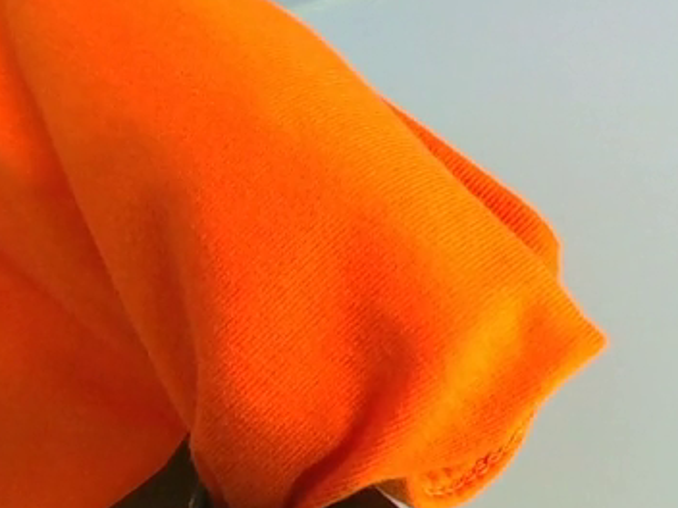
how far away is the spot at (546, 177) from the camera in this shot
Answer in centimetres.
Somewhere near 34.0 cm.
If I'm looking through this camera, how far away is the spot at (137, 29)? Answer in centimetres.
I'd say 12.1 cm.
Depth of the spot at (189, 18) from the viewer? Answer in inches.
The depth is 4.8 in.
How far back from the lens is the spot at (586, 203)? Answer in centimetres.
The spot at (586, 203) sits about 33.0 cm away.
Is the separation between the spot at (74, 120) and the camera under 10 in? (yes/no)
yes
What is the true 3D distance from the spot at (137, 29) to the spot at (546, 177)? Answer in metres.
Somewhere around 0.251 m.
